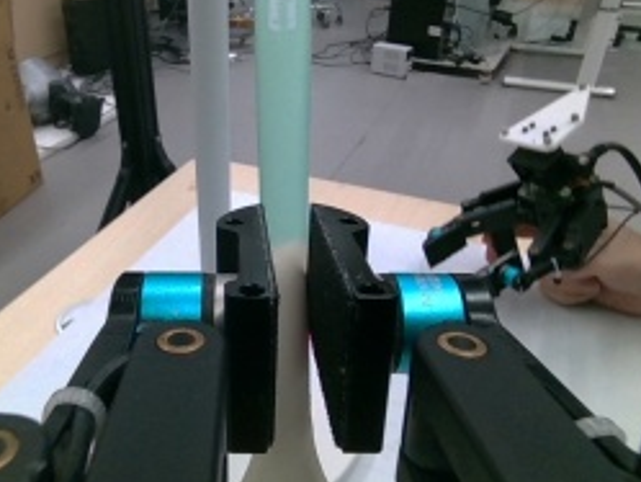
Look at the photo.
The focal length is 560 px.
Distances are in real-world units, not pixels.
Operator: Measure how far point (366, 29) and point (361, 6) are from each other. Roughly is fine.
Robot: It comes to 90 centimeters.
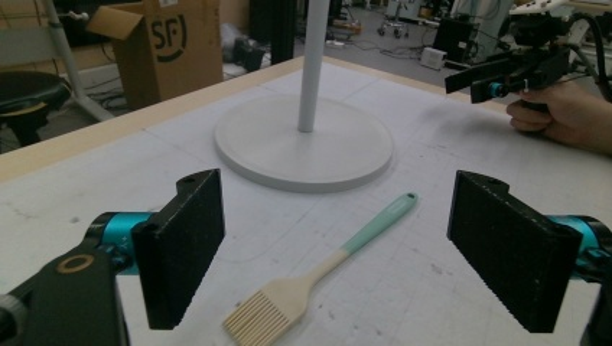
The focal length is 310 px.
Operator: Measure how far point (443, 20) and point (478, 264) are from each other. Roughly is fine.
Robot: It comes to 343 centimeters.
